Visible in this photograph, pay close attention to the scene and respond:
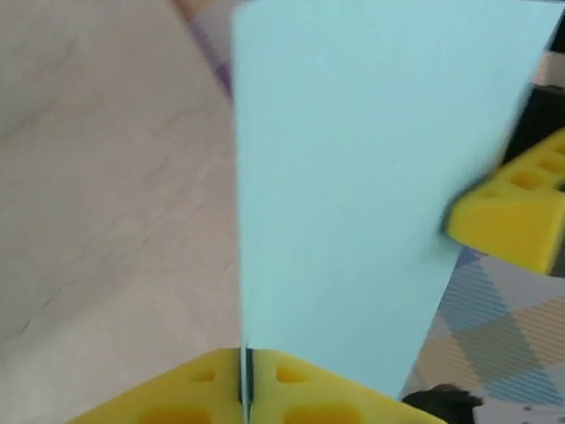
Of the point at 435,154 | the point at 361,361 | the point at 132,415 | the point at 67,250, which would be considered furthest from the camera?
the point at 67,250

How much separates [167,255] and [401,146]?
345mm

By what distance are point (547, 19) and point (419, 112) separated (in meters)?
0.07

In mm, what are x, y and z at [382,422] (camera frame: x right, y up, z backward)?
(13, -27, -68)

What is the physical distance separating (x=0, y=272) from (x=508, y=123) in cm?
30.5

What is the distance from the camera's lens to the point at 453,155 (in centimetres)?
17.3

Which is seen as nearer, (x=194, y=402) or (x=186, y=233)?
(x=194, y=402)

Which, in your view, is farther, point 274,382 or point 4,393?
point 4,393

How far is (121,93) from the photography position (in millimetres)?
509

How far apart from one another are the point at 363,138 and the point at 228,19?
0.69 meters

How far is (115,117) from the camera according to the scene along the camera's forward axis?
48.1 cm

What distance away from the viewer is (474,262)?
733mm

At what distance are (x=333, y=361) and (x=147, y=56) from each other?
1.651 ft

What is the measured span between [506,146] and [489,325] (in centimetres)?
61.3

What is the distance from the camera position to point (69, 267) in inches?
14.36

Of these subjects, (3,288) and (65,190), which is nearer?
(3,288)

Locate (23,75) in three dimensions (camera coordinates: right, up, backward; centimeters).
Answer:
(-21.9, 11.6, -40.7)

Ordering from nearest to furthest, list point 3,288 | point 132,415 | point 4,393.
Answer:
point 132,415 < point 4,393 < point 3,288

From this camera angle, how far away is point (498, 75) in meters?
0.17

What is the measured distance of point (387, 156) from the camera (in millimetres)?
145

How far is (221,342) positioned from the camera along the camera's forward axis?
0.47 metres

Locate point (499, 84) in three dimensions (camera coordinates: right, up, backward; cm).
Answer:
(7.4, 4.4, -17.5)

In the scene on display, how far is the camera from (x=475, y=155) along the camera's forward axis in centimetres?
18.5
